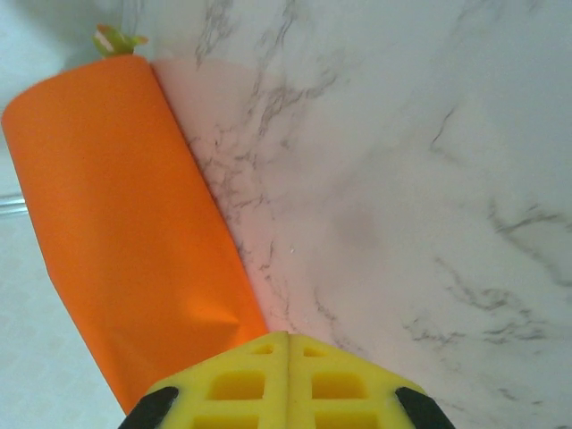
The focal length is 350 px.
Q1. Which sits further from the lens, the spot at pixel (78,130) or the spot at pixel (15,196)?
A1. The spot at pixel (15,196) is farther.

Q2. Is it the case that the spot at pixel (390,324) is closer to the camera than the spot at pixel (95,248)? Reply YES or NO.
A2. YES

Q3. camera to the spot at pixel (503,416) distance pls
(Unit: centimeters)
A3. Close to 10.8 cm.

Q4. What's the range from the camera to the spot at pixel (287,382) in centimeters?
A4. Roughly 6.5 cm.

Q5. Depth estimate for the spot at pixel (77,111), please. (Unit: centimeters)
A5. Maybe 20.6 cm.

